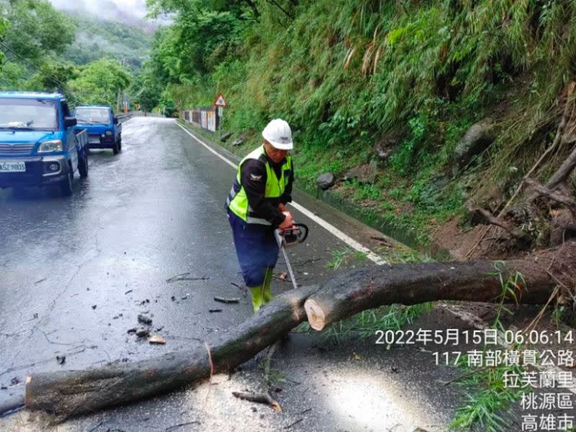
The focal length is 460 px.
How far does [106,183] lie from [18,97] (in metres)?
2.58

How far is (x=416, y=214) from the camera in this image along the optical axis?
7469mm

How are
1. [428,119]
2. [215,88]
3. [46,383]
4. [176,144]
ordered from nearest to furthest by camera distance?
[46,383], [428,119], [176,144], [215,88]

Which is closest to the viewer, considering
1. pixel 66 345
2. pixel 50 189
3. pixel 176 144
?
pixel 66 345

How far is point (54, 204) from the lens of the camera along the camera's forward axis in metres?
8.73

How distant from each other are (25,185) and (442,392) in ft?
28.6

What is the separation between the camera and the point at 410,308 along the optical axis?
425 cm

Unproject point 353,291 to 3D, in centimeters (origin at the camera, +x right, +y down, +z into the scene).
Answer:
(50, 58, 355)

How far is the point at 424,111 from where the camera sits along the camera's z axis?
838 cm

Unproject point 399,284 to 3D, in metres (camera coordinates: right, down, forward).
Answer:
(0.90, 0.54, 3.70)

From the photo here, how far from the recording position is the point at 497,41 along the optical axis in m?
6.85

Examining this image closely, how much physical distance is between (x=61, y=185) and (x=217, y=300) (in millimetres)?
6320

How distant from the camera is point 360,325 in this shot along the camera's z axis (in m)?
4.10

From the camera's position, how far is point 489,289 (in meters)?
3.86

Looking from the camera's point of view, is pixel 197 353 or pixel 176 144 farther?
pixel 176 144

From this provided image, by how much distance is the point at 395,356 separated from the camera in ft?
12.0

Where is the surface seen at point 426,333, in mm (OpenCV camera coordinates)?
(1197, 1016, 3984)

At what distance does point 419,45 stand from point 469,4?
1066 millimetres

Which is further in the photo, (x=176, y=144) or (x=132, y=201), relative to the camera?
(x=176, y=144)

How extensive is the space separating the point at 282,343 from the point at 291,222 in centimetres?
102

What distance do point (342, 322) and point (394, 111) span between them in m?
5.94

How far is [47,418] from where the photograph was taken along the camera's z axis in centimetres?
285

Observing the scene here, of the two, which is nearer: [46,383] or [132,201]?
[46,383]
